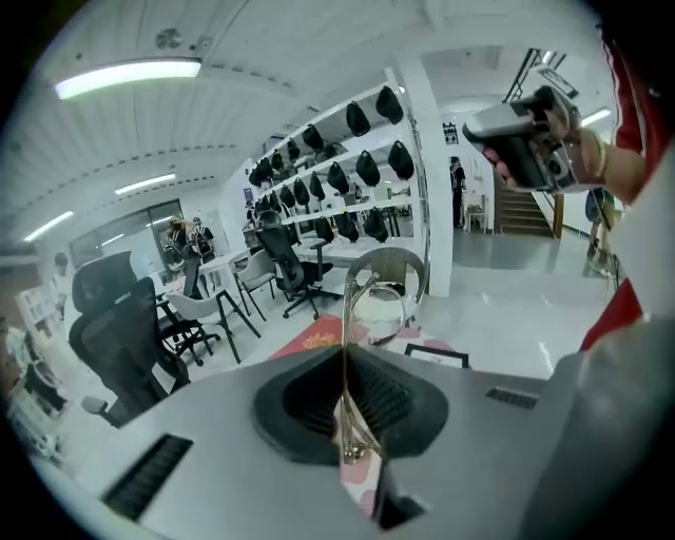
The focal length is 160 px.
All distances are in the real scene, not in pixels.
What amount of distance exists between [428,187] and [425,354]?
4.637 feet

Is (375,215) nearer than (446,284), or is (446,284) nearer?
(375,215)

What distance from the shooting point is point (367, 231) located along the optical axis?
1.17 meters

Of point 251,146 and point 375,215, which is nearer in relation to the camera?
point 375,215

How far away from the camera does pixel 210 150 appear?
2.13m

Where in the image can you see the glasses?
(371, 308)

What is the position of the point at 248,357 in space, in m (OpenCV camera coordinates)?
(-0.840, 0.813, 1.213)

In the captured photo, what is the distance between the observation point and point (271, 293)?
226.1 centimetres

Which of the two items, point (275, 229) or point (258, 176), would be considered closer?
point (275, 229)

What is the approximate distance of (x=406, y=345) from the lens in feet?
1.25

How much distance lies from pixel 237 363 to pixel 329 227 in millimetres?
1488

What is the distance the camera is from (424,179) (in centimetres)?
128.2

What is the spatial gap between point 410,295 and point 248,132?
3.63 m

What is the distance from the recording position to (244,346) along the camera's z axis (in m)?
1.34

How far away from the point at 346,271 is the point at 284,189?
1.29m

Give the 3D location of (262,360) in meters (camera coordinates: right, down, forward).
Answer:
(-0.682, 0.801, 1.179)

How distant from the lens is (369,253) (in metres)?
1.24

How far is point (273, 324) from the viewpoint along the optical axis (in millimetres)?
1639
